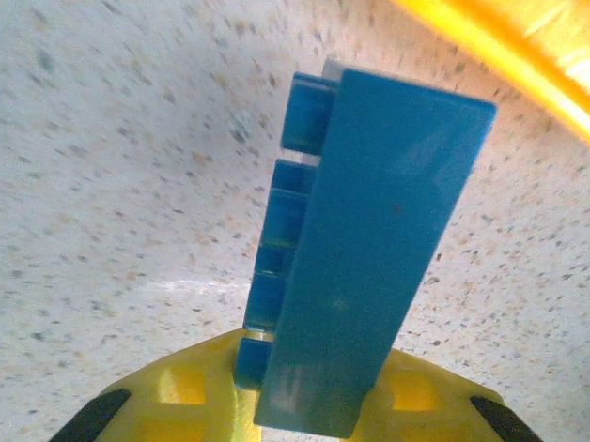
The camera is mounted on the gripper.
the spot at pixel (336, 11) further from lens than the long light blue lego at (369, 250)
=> yes
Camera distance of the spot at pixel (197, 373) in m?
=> 0.070 meters
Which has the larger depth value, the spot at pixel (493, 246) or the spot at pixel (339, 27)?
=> the spot at pixel (493, 246)
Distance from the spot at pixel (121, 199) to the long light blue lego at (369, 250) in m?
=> 0.105 meters
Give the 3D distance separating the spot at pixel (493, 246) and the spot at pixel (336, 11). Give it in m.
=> 0.119 meters
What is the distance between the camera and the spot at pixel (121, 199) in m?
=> 0.132 meters
